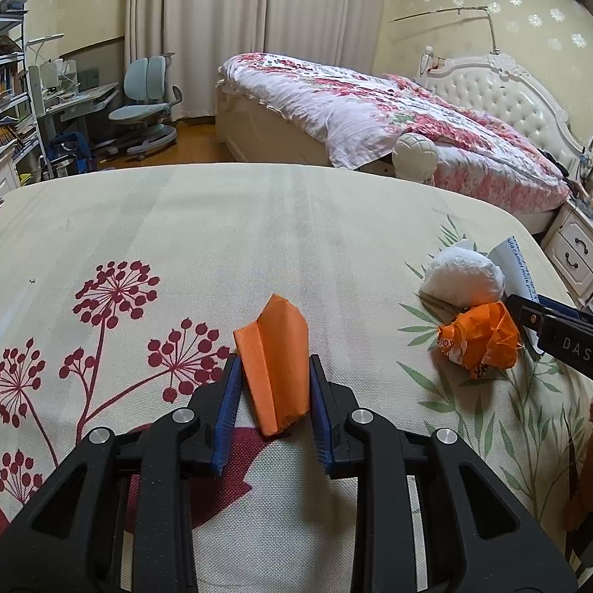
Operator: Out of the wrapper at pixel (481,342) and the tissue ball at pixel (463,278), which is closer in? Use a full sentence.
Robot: Comparing the wrapper at pixel (481,342) and the tissue ball at pixel (463,278), the smaller distance from the camera belongs to the wrapper.
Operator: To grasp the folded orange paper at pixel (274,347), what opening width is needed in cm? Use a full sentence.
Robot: The folded orange paper at pixel (274,347) has a width of 2.7cm.
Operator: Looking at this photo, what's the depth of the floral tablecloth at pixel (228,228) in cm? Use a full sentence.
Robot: The camera sees the floral tablecloth at pixel (228,228) at a depth of 19.2cm.
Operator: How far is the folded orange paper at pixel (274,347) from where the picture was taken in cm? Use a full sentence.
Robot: In camera coordinates, the folded orange paper at pixel (274,347) has a depth of 11.4cm.
